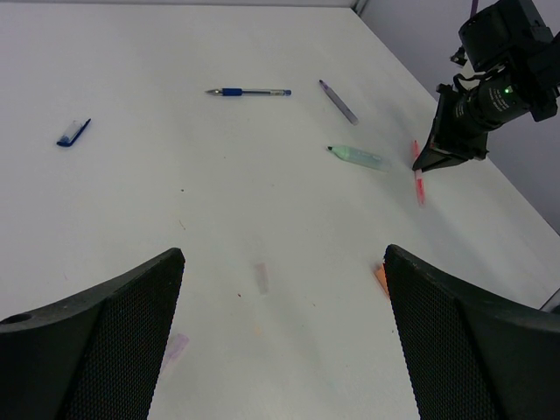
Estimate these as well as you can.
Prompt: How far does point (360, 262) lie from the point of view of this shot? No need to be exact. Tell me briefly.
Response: Looks like 0.42 metres.

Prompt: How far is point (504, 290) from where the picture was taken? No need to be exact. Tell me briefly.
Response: Somewhere near 0.48 metres.

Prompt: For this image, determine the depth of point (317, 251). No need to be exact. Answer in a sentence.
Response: I'd say 0.41 metres.

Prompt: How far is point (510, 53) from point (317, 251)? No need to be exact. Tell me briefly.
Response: Approximately 0.30 metres.

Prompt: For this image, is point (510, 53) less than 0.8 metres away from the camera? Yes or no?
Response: Yes

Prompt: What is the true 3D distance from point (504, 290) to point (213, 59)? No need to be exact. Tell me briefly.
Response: Approximately 0.55 metres.

